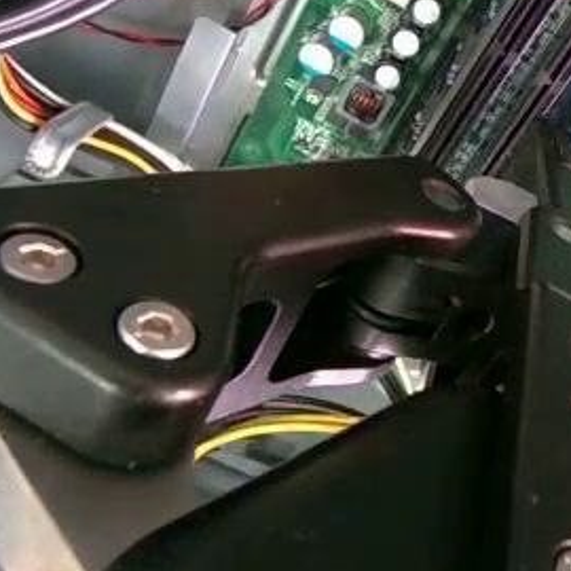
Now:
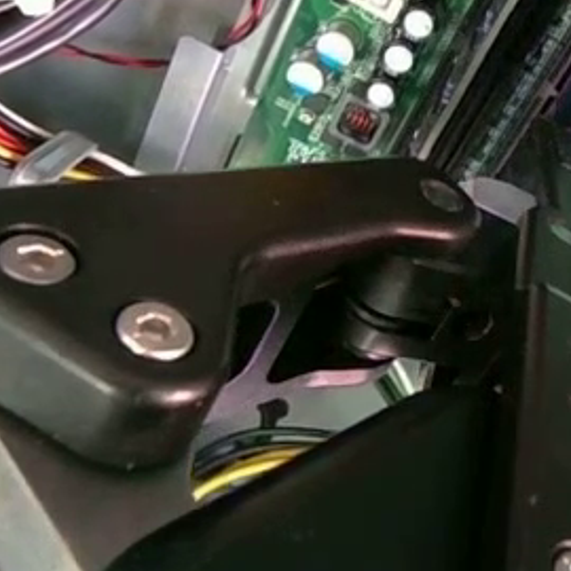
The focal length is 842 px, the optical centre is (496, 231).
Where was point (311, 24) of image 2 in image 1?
[324, 8]
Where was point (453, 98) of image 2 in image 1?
[455, 82]
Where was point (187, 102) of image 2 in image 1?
[198, 82]
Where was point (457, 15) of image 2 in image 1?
[461, 5]
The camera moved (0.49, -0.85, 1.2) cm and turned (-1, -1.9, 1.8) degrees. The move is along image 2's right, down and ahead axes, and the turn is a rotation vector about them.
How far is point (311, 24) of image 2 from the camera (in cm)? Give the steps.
Match in image 1: (324, 8)
Lens distortion: small
Corrected for the turn = (324, 8) rotated by (1, 1.9, -1.8) degrees = (345, -1)
Parallax in x = 345 - 311 = 34 px
Pixels from centre = 345 - 496 = -151 px
Depth = (focal length × move right - pixels from centre × move ahead) / parallax = (842 × 0.49 - (-151) × 1.2) / 34 = (412.58 - (-181.2)) / 34 = 593.78 / 34 = 17.5 cm
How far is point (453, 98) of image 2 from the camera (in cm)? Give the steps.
Match in image 1: (455, 82)
Lens distortion: small
Corrected for the turn = (455, 82) rotated by (1, 1.9, -1.8) degrees = (478, 68)
Parallax in y = 68 - 98 = -30 px
Pixels from centre = 68 - 231 = -163 px
Depth = (focal length × move down - pixels from centre × move ahead) / parallax = (842 × (-0.85) - (-163) × 1.2) / (-30) = (-715.7 - (-195.6)) / (-30) = -520.1 / (-30) = 17.3 cm
